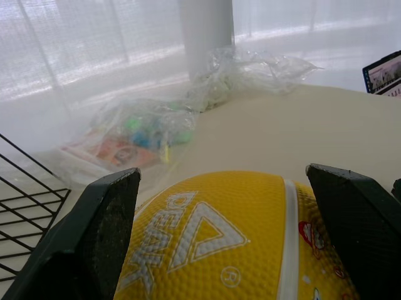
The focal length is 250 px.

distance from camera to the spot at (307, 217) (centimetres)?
9.2
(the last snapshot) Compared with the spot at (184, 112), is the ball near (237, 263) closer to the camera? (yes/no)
Yes.
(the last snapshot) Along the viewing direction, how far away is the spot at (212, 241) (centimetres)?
8.0
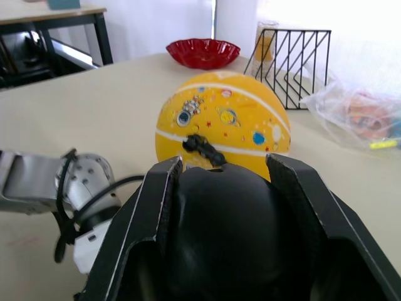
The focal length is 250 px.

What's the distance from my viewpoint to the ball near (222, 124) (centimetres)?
26.3
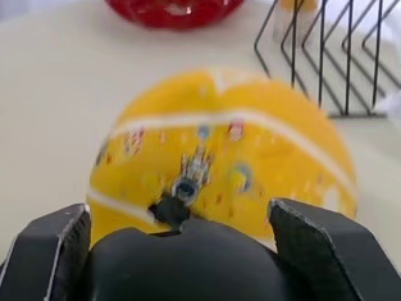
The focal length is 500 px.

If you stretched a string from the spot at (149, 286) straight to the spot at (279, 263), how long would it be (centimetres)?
2.3
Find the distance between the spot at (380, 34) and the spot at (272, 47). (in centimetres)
14.7
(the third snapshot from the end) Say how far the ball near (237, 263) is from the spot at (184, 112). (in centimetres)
46.4
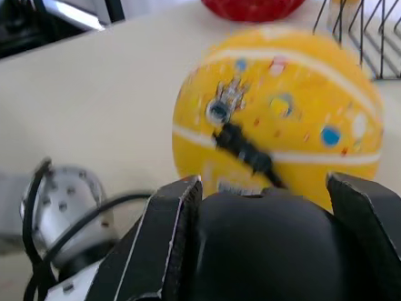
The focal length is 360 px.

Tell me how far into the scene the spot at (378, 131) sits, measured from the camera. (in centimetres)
25.4
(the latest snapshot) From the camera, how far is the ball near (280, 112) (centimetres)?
23.8
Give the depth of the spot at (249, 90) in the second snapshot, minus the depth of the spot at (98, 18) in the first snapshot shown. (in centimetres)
-26.6
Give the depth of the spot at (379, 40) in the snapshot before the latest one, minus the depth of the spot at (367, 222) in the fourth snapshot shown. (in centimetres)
59.4
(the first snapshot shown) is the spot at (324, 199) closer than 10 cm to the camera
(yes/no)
Yes.
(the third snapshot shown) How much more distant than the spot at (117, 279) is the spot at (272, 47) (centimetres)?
65.1
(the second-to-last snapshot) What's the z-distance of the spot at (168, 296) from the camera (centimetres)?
6.8
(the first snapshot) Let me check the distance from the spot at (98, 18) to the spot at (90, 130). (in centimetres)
25.4
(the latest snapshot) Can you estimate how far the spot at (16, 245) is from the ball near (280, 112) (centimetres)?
22.1
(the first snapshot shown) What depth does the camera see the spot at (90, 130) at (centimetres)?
58.0
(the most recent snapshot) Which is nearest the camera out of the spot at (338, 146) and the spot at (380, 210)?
spot at (380, 210)
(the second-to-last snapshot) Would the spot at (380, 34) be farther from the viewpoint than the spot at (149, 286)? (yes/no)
Yes.
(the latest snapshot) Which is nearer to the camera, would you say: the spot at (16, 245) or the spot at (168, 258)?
spot at (168, 258)
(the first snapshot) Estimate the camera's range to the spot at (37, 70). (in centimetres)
49.8
